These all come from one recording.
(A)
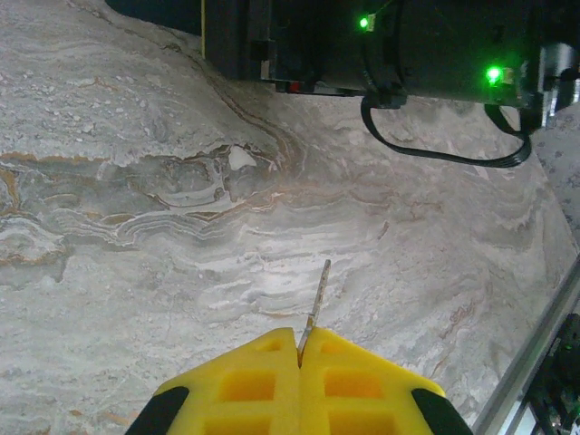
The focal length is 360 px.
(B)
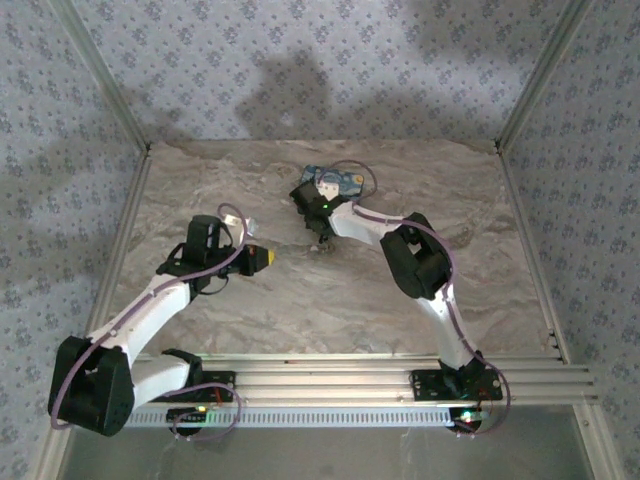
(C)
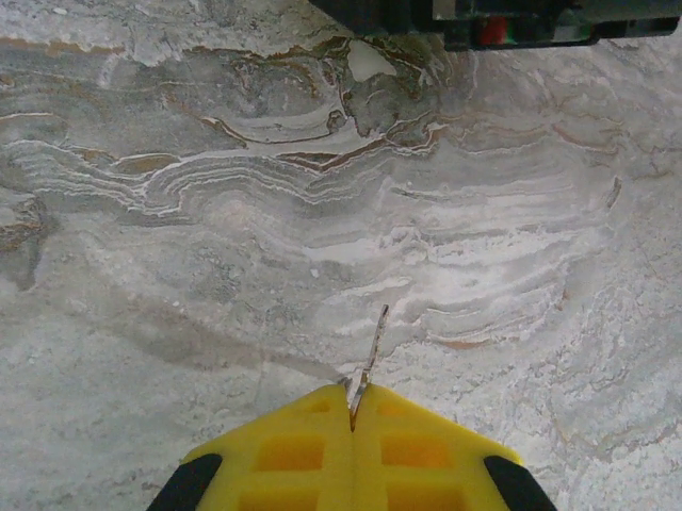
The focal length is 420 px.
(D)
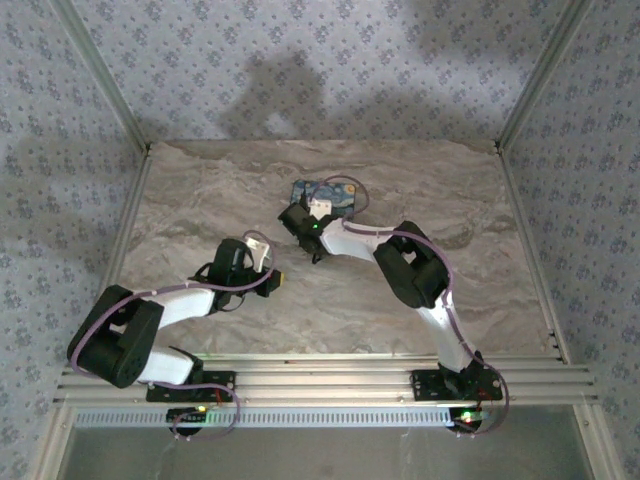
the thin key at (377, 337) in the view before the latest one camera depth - 133 mm
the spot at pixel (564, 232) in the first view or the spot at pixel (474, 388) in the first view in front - the spot at pixel (474, 388) in the first view
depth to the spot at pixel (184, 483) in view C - 58 mm
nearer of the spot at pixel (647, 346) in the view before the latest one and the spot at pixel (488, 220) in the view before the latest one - the spot at pixel (488, 220) in the view before the latest one
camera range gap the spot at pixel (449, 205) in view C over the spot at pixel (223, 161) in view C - 36 mm
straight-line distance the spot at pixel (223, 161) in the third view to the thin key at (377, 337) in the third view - 72 mm
